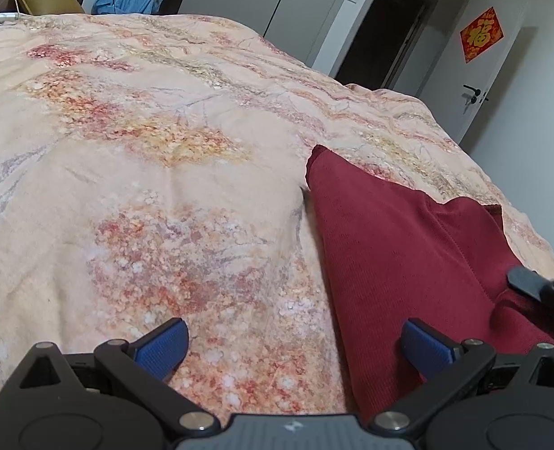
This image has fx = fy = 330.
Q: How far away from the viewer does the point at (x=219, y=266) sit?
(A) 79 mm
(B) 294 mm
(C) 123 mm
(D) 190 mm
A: D
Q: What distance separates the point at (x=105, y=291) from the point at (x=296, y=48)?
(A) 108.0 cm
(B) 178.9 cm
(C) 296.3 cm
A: C
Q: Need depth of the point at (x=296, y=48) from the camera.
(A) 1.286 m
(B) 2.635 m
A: B
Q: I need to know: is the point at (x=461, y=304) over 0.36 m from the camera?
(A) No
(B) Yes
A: A
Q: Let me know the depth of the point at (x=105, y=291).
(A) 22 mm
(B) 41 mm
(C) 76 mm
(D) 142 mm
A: D
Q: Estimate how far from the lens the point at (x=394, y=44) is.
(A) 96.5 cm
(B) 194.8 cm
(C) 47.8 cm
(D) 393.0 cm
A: D
